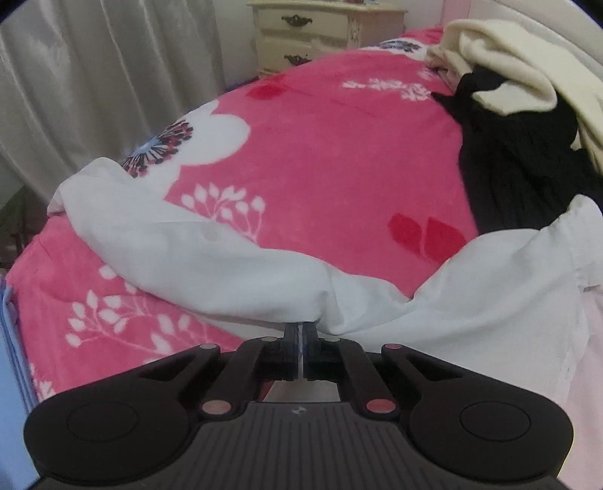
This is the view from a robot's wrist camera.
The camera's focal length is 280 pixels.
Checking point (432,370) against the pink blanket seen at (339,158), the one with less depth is point (432,370).
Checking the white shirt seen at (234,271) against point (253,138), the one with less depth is the white shirt seen at (234,271).
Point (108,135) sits 83 cm from the camera.
